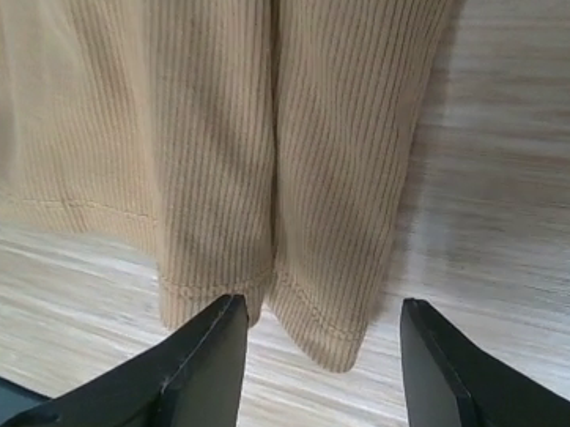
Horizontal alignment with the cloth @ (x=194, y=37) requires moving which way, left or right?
Should be left.

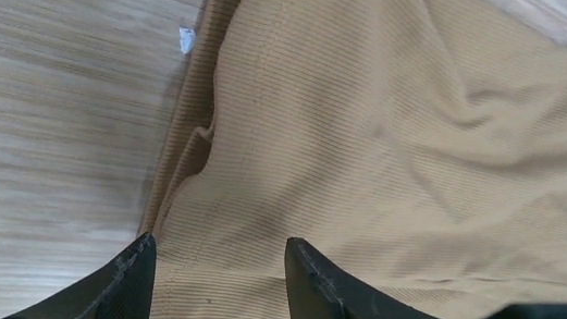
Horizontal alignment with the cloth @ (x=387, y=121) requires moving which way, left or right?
Should be right.

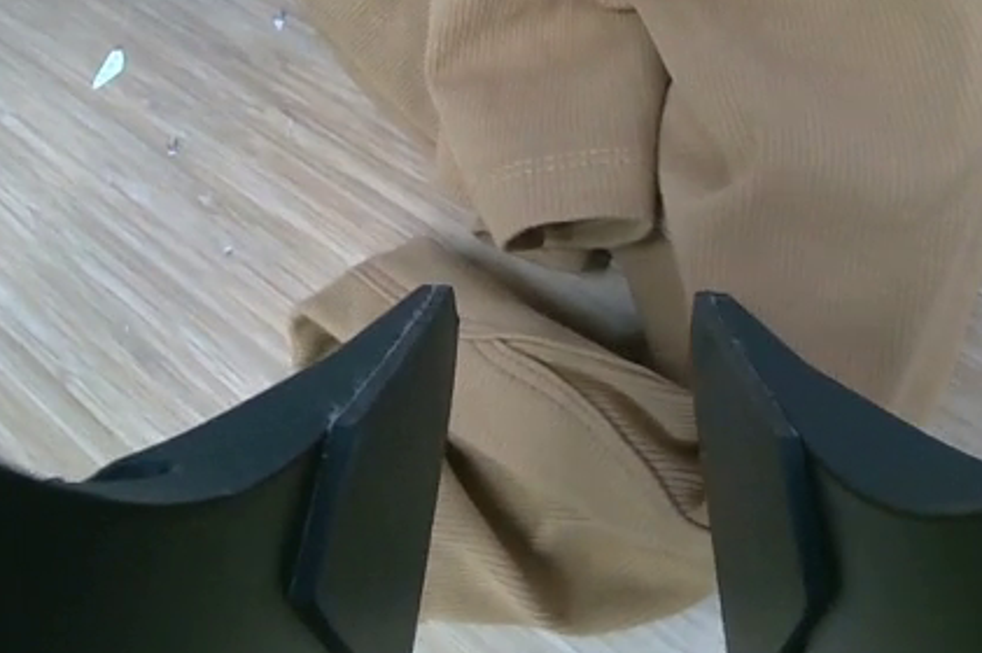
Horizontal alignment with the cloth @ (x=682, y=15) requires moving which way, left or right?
Should be right.

